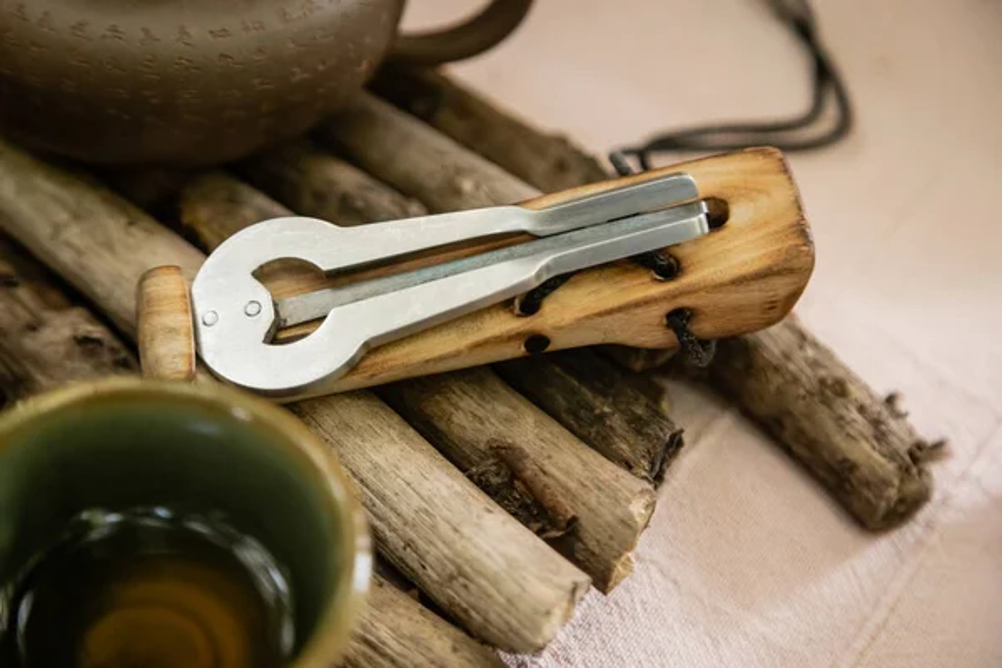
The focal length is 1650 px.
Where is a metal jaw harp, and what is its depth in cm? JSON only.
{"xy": [408, 294], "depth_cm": 28.3}
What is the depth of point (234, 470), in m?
0.236
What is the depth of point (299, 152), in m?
0.341
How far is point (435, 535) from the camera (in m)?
0.272
